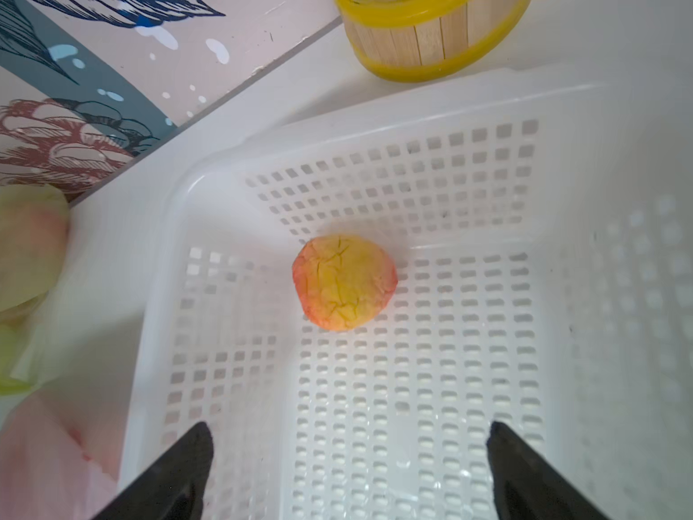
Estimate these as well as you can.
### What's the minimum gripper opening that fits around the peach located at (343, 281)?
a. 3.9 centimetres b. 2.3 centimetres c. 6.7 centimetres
c.

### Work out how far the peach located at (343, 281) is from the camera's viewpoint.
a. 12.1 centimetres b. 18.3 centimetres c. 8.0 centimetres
b.

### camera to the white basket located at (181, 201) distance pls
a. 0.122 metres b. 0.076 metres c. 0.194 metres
c.

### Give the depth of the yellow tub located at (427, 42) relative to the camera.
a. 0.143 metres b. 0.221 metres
b.

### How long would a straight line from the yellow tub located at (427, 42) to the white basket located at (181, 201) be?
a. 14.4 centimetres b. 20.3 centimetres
b.

